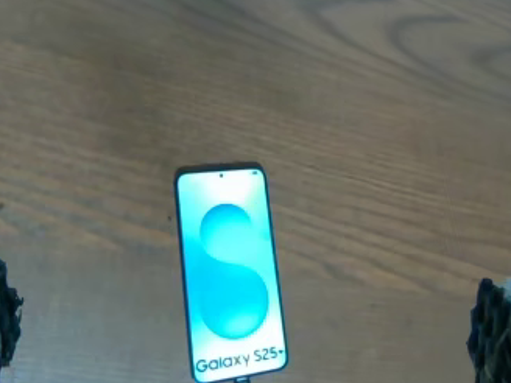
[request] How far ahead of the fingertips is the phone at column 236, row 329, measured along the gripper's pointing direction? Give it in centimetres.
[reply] 20.8
